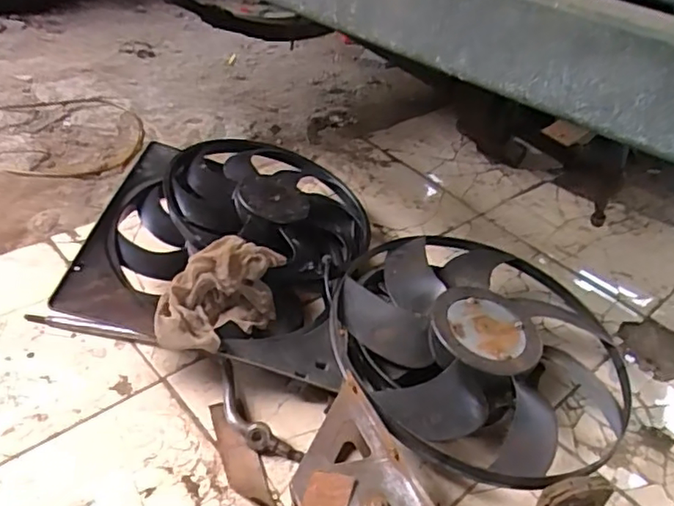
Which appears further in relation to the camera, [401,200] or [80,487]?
[401,200]

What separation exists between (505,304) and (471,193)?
435 millimetres

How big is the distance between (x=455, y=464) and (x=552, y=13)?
517 millimetres

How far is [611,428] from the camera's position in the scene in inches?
34.37

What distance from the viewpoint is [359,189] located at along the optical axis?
1.26m

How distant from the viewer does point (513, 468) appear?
0.72 metres

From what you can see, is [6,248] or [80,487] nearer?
[80,487]

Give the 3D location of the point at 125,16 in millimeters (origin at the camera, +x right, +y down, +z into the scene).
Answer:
(-609, -679, 1673)

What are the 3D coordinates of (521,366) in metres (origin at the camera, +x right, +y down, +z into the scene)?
(0.259, 0.159, 0.816)

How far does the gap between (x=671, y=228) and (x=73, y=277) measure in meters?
1.18

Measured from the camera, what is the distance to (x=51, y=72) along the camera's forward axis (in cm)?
141.5

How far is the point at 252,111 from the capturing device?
142.6 centimetres

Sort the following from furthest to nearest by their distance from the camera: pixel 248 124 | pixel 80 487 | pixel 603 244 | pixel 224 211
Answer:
1. pixel 248 124
2. pixel 603 244
3. pixel 224 211
4. pixel 80 487

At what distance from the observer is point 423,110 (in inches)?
58.53

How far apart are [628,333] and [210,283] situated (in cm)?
72.7

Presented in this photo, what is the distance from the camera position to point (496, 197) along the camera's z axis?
1293 millimetres

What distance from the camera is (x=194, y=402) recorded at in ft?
2.68

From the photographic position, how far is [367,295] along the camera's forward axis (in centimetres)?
89.2

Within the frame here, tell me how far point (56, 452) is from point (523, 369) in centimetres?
63.0

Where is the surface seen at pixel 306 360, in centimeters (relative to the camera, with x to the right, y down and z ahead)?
(-4.4, 15.7, 85.2)

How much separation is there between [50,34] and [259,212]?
40.06 inches

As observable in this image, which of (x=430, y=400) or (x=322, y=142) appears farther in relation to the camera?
(x=322, y=142)

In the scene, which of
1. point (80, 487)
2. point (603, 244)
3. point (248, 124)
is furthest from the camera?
point (248, 124)
